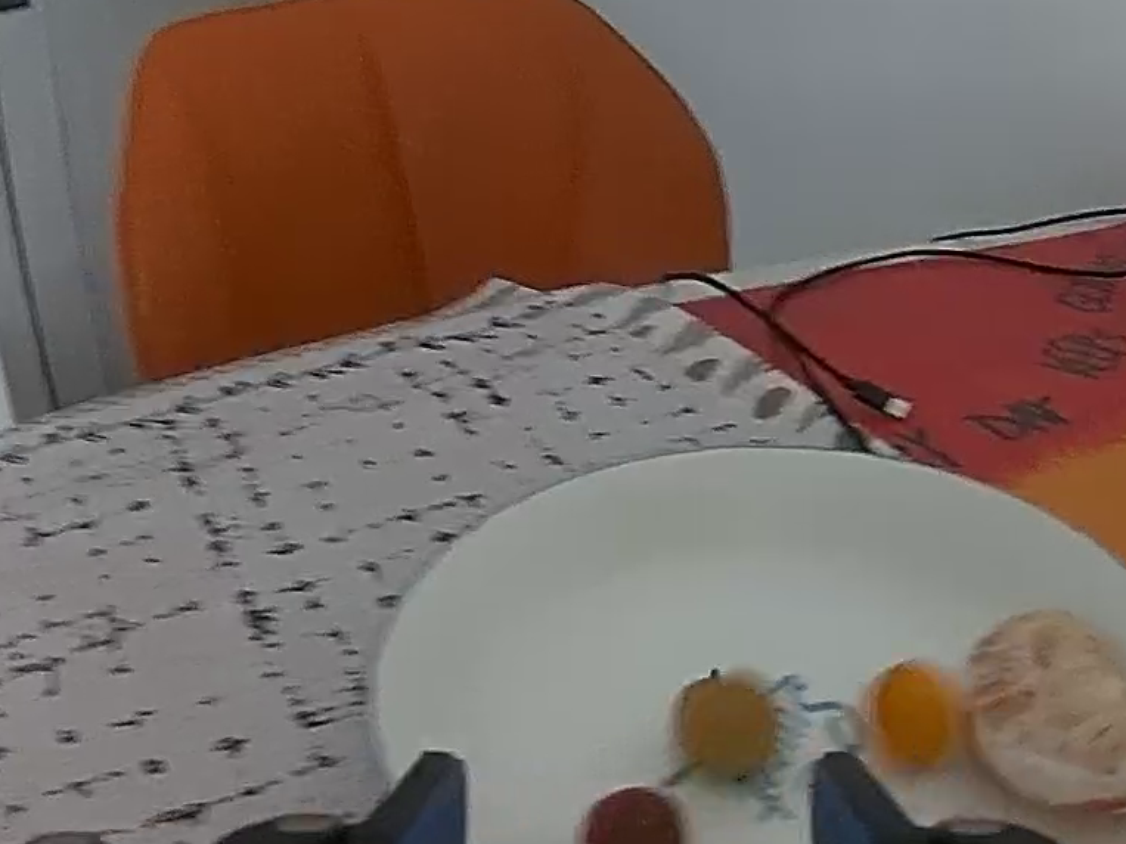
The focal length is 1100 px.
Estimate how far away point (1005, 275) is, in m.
0.638
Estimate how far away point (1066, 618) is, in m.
0.282
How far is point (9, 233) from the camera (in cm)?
140.7
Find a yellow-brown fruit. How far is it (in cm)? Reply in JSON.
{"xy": [726, 723], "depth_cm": 26.4}
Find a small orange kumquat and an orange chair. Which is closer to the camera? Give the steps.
Small orange kumquat: at (915, 713), depth ≈ 26.4 cm
Orange chair: at (421, 152), depth ≈ 78.9 cm
Comparison: 26.4 < 78.9
Closer: small orange kumquat
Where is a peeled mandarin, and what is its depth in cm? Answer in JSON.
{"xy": [1078, 728], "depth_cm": 24.1}
